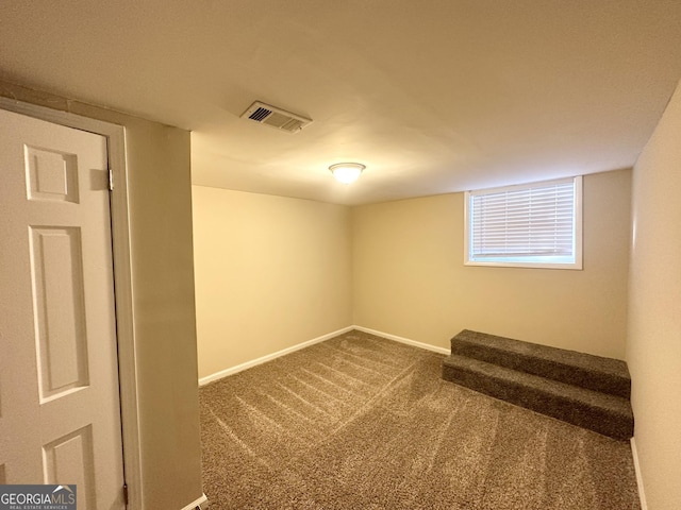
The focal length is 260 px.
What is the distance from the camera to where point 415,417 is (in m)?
2.33

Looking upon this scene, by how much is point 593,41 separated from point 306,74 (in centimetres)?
97

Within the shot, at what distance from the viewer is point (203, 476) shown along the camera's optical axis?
175 centimetres

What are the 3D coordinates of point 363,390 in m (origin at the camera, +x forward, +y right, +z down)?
(2.77, 0.24, 1.44)

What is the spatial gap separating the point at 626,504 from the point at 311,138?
9.34ft

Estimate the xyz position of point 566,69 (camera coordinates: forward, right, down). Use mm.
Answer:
(1003, 869, -714)

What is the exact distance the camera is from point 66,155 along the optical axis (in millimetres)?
1130

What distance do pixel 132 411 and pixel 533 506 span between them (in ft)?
7.45

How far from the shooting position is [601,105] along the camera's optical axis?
126cm

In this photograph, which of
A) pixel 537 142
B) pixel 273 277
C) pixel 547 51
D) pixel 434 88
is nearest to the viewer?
pixel 547 51

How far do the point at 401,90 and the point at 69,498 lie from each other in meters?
2.31

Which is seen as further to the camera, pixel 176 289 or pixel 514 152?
pixel 514 152

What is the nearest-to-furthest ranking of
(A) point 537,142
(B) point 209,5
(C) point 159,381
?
(B) point 209,5
(C) point 159,381
(A) point 537,142

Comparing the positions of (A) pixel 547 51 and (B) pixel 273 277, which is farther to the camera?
(B) pixel 273 277

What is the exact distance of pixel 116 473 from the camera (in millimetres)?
1271

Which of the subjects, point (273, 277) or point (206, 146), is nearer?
point (206, 146)

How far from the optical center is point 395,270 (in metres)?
4.18

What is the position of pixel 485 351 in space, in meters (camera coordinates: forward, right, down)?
(2.94, 1.63, 1.08)

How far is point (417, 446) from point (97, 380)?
2.07m

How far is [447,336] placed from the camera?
144 inches

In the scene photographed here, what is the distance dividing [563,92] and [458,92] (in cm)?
47

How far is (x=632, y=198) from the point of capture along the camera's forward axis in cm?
231

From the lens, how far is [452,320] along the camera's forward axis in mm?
3607
